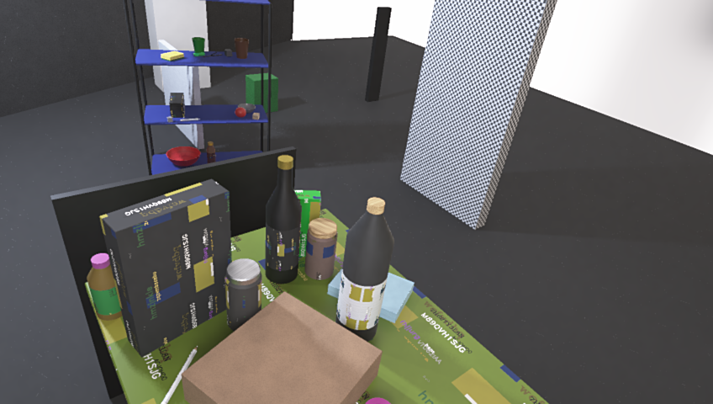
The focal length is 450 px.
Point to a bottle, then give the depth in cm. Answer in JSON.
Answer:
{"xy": [103, 289], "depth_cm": 83.6}

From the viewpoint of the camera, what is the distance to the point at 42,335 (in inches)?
62.28

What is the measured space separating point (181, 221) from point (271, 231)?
0.231 metres

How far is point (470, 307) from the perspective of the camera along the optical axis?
6.396 feet

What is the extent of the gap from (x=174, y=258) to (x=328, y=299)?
35.7cm

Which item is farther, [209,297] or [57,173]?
[57,173]

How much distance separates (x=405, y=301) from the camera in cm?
100.4

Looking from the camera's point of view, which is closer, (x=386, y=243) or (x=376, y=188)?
(x=386, y=243)

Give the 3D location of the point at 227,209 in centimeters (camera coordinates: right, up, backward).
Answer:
(-23.5, -1.5, -81.5)

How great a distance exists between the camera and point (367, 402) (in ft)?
2.532

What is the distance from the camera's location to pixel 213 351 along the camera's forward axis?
30.08 inches

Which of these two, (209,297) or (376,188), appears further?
(376,188)

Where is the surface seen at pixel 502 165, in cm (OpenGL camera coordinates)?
(75.1, 18.8, -230.2)

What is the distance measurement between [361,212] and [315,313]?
5.364ft

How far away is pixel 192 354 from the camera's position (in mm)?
826

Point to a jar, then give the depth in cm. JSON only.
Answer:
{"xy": [242, 291], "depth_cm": 82.4}

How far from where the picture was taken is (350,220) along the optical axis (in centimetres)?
240.4

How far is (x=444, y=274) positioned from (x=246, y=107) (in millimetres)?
1529

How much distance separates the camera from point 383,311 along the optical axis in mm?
957
